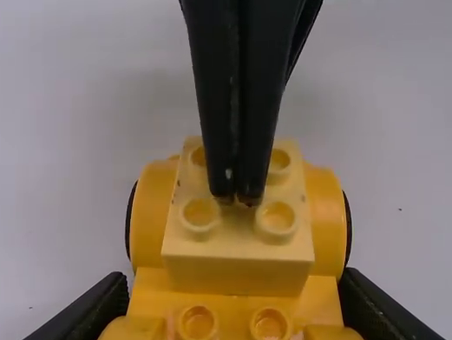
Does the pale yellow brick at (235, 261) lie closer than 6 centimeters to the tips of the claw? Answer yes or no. Yes
